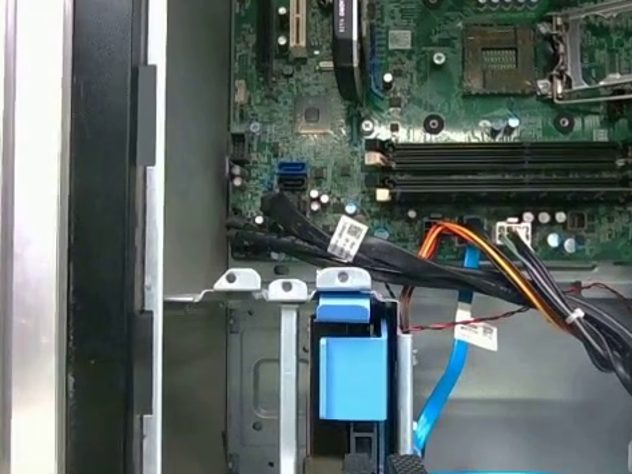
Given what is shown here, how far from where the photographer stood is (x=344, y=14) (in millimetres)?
252

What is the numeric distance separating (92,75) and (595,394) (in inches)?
12.05

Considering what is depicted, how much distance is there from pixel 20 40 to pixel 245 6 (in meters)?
0.157

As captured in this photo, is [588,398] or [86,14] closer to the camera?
[86,14]

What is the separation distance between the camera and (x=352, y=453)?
6.50 inches

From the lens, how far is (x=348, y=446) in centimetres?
16.7

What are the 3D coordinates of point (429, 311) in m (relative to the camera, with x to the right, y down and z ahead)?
(0.067, 0.044, 0.309)

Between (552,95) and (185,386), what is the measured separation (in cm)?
25.4

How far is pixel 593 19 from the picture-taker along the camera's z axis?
0.998 feet

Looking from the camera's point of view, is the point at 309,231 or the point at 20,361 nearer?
the point at 309,231

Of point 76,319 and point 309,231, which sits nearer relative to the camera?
point 76,319

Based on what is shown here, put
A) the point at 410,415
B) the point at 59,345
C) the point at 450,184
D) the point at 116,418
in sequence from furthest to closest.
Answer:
the point at 59,345 → the point at 450,184 → the point at 410,415 → the point at 116,418

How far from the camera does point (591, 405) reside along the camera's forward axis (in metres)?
0.301

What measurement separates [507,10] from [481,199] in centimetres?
11.6

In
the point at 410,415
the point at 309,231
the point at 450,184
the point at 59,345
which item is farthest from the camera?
the point at 59,345

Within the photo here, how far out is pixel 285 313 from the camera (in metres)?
0.172

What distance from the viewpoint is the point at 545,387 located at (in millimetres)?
306

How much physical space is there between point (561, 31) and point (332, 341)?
245 mm

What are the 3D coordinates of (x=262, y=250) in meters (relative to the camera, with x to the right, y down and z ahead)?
(-0.030, 0.008, 0.302)

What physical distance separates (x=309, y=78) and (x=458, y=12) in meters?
0.096

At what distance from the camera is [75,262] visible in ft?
0.527

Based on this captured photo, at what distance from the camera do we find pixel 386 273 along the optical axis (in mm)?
244

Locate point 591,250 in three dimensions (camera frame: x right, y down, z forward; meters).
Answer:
(0.157, 0.007, 0.294)
